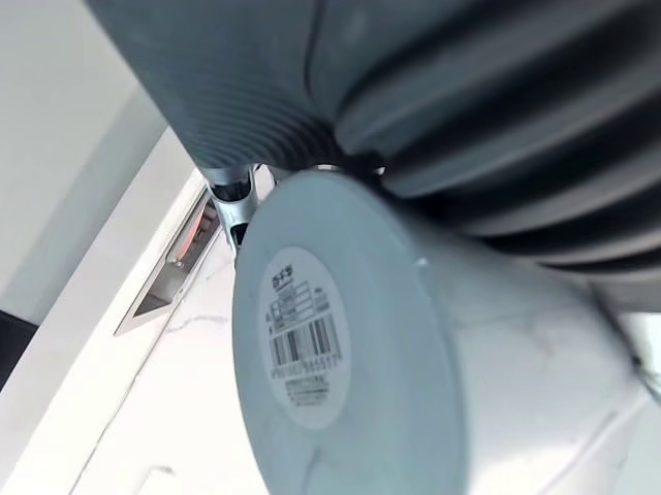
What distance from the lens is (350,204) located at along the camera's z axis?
0.207 feet

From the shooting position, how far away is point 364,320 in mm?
62

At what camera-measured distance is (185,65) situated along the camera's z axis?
6.1cm

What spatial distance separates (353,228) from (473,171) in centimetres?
2.4

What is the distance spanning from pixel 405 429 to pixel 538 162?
0.170ft

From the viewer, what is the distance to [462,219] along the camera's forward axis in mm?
61

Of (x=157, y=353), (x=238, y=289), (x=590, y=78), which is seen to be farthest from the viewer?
(x=157, y=353)

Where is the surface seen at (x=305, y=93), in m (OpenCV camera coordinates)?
(-0.006, -0.033, 0.063)

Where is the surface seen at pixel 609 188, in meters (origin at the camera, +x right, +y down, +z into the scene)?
(0.044, -0.011, 0.050)

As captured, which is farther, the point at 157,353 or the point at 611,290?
the point at 157,353

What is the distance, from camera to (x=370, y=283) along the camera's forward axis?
0.061 metres

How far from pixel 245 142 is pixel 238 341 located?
61mm

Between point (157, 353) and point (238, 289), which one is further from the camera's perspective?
point (157, 353)

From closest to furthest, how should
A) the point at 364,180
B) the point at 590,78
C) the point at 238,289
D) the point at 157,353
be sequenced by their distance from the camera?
the point at 590,78 < the point at 364,180 < the point at 238,289 < the point at 157,353

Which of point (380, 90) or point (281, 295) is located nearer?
point (380, 90)

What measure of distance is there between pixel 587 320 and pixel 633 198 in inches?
0.99

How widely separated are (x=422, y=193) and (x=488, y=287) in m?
0.021

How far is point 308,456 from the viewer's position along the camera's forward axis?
76 mm

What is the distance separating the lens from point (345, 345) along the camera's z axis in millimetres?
67

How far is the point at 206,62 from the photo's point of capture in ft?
0.198

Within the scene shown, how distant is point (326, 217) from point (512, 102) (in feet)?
0.128

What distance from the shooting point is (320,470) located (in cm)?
7.2

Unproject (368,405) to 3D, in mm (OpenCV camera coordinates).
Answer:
(6, 30, 62)
